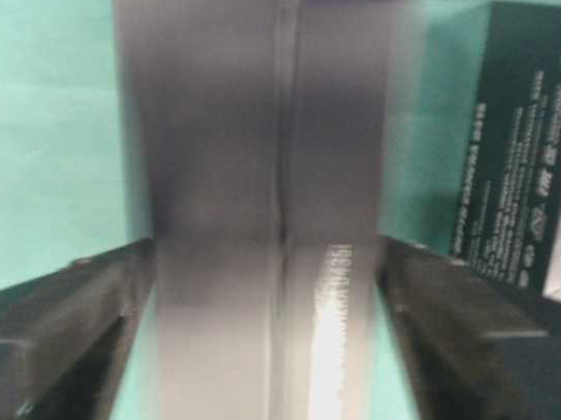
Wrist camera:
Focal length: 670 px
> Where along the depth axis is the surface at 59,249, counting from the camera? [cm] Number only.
24.3
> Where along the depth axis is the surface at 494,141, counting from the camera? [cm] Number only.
19.7
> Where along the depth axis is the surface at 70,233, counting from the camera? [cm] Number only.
24.1
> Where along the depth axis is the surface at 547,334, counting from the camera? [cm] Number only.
9.4
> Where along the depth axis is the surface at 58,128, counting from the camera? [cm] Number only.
22.9
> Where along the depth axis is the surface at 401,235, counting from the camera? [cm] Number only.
24.0
